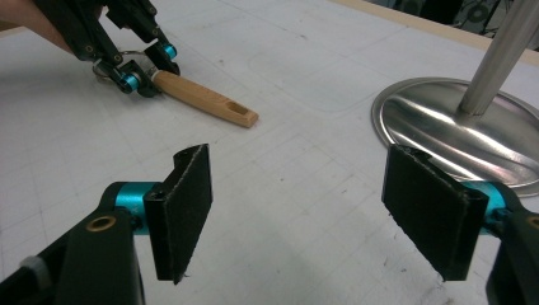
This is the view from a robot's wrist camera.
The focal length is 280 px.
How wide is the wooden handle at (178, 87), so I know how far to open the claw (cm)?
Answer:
The wooden handle at (178, 87) is approximately 1.9 cm in width.
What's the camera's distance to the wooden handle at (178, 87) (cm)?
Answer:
In this image, the depth of the wooden handle at (178, 87) is roughly 26.6 cm.
